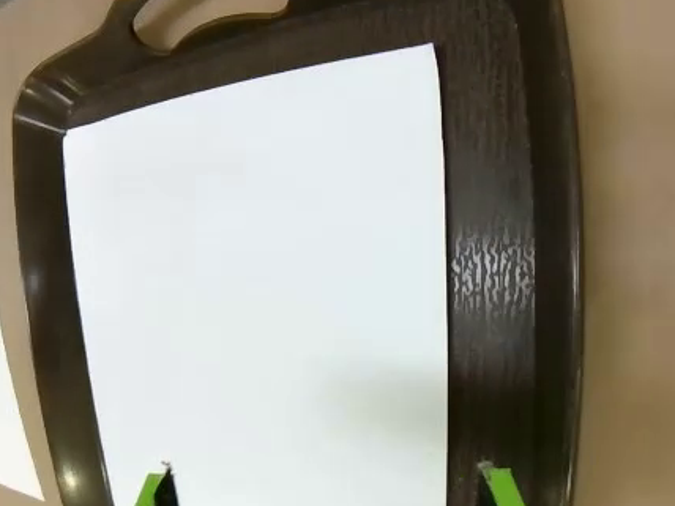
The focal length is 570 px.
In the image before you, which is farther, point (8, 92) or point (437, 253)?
point (8, 92)

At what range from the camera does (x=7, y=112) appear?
34.3 centimetres

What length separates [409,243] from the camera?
19.6cm

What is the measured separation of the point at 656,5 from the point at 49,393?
13.65 inches

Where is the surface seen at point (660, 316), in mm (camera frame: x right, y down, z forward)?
(104, 18, 162)

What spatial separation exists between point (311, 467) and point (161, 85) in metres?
0.19

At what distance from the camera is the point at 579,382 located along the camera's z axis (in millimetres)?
149

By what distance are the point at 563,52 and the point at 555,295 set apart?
0.07m

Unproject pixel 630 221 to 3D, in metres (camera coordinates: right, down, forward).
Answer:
(0.093, -0.012, 0.165)

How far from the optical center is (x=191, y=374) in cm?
25.9

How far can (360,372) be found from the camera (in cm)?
21.2

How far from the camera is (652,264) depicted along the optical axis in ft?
0.53

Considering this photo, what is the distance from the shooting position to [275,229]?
22.6cm

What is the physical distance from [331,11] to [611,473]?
0.19 metres

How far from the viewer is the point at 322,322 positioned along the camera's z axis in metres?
0.22

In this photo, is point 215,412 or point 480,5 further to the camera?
point 215,412

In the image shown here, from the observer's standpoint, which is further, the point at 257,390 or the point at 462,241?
the point at 257,390

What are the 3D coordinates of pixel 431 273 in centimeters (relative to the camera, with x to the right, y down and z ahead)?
(3.2, 0.7, 19.3)

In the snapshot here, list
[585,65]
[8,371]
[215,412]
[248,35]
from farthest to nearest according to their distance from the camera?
[8,371], [215,412], [248,35], [585,65]

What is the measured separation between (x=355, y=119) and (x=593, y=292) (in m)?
0.10

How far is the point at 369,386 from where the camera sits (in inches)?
8.27

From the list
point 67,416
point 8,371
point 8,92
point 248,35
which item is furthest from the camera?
point 8,371

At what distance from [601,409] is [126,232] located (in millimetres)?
228
